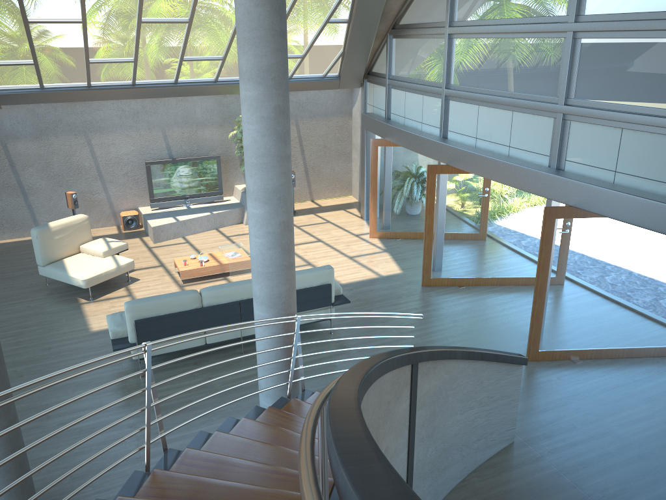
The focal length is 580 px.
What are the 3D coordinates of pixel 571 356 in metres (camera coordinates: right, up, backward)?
(2.94, -1.31, -7.12)

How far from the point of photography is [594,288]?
683 cm

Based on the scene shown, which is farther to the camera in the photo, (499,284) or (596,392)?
(499,284)

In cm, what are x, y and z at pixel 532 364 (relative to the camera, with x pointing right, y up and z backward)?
(244, -140, -704)

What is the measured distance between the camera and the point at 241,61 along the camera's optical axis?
4.30 metres

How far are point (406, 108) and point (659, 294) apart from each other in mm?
5330

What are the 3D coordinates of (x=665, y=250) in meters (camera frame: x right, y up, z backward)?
(3.87, 0.00, -6.70)

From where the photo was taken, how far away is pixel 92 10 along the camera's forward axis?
8157mm

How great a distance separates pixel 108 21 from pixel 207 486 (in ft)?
24.9

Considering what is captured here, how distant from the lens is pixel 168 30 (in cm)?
909

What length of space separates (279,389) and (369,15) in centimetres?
703

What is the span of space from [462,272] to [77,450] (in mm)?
6008

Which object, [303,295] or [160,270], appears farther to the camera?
[160,270]

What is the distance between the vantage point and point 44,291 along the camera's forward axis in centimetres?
926

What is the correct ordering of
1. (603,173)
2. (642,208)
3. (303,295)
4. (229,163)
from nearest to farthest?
(642,208), (603,173), (303,295), (229,163)

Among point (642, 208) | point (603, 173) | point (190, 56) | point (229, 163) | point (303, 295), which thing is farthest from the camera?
point (229, 163)

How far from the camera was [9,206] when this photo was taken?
11.5 m

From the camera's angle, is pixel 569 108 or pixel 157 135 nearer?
pixel 569 108

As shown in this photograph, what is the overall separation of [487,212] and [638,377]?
3.19 m

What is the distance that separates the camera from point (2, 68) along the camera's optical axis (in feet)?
30.1

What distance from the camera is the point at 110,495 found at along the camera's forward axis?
16.7 ft

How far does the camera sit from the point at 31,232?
9074mm

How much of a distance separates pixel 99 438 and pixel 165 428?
64cm
